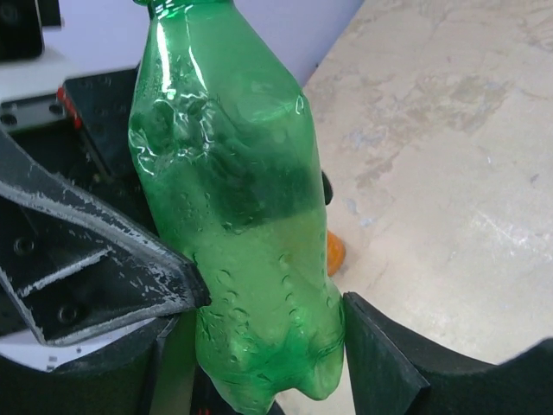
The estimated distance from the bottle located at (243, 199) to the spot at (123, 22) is 60.3 centimeters.
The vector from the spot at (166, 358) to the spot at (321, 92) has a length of 67.6 centimeters.
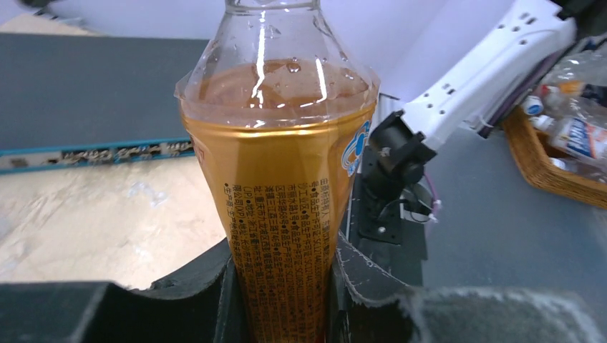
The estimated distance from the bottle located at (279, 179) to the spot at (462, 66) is 38.2 centimeters.
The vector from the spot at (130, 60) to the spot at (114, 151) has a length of 21.0 centimeters.
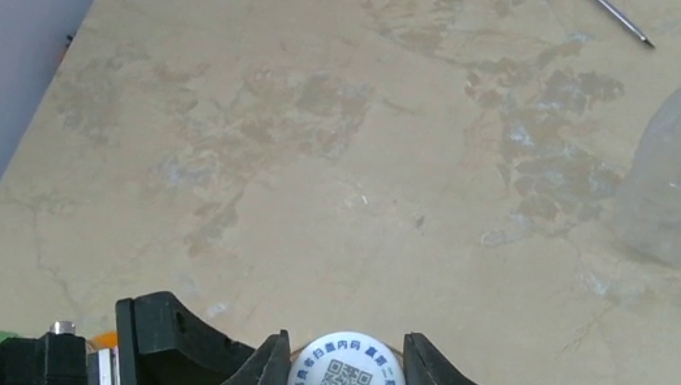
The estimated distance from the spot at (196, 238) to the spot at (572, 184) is 33.2 centimeters.
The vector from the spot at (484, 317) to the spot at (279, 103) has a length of 28.0 centimeters.
